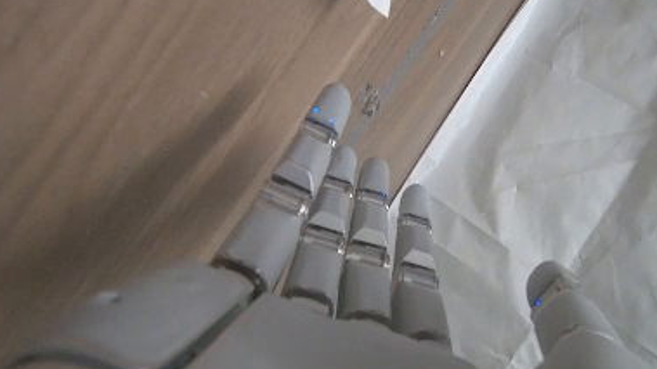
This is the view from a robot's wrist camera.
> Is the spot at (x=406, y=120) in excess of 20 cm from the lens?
Yes
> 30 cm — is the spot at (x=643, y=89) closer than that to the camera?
No
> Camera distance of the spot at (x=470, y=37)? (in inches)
15.6
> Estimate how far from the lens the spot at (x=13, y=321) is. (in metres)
0.157
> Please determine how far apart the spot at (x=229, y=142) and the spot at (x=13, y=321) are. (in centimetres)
9.9
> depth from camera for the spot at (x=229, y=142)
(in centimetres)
19.5
